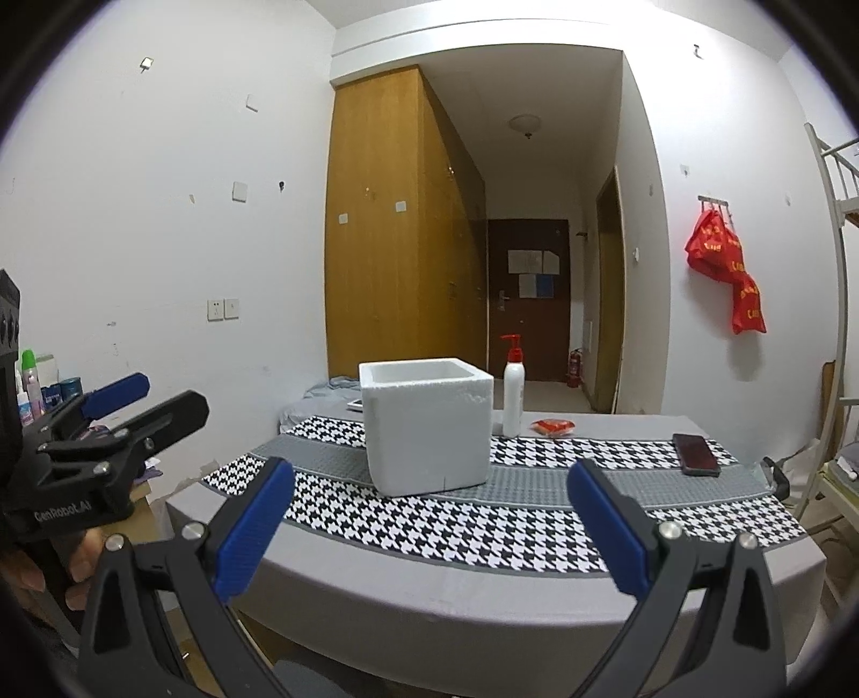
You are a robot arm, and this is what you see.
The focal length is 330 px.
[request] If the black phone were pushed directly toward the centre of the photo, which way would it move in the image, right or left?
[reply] Left.
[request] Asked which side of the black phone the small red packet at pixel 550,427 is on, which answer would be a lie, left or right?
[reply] Right.
